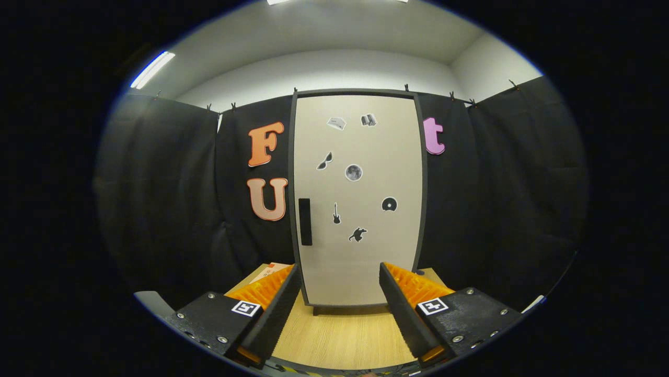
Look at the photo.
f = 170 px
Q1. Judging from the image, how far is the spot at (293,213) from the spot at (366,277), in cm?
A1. 28.9 cm

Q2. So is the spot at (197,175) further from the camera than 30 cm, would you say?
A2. Yes

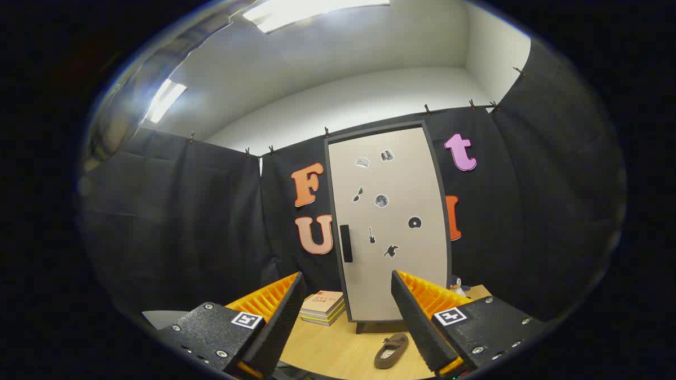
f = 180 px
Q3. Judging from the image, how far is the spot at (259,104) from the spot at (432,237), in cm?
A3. 278.0 cm

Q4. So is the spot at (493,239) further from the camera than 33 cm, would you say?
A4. Yes

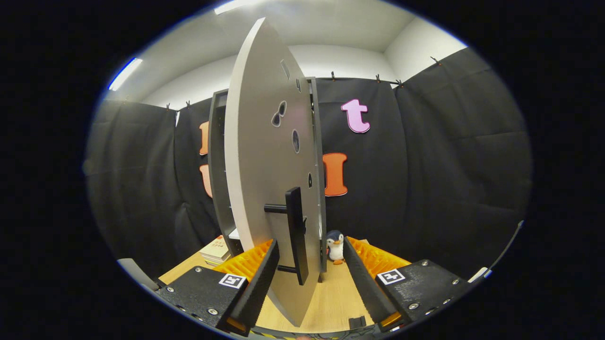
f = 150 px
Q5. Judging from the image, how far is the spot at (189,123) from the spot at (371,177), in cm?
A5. 141.3 cm

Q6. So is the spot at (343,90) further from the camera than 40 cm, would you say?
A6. Yes

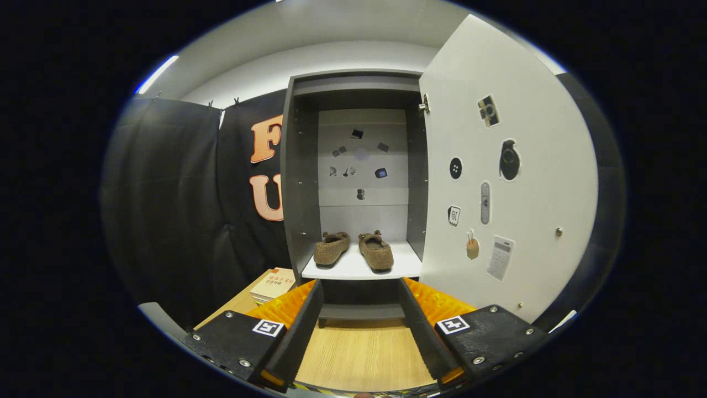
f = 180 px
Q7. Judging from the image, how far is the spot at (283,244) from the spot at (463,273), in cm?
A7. 93.1 cm

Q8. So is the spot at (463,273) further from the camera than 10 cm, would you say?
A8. Yes

